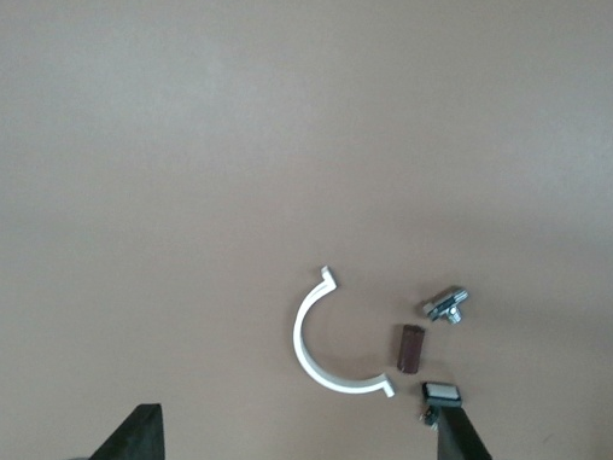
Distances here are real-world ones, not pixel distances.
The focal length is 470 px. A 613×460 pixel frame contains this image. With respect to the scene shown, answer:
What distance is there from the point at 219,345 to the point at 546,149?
0.502 meters

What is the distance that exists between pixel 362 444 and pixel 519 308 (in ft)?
0.971

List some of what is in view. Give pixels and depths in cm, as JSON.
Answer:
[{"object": "white curved clip", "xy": [301, 341], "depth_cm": 62.1}]

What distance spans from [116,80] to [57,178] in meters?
0.149

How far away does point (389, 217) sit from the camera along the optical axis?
60.3 centimetres

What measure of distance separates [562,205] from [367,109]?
0.917ft

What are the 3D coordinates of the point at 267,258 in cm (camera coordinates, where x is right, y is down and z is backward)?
(-5.1, 3.9, -62.3)

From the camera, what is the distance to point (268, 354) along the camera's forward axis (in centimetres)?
64.6

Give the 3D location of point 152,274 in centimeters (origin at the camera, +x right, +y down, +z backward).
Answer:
(-20.7, 6.1, -63.8)

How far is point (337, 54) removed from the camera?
57.4 centimetres

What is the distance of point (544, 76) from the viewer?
56.1cm

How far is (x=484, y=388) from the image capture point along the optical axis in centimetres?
63.3

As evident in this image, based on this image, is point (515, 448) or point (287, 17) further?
point (515, 448)

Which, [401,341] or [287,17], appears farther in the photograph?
[401,341]

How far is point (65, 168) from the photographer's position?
2.038 ft

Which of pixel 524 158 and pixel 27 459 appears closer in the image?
pixel 524 158

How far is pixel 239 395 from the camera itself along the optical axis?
2.164 feet

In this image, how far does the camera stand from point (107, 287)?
645 millimetres
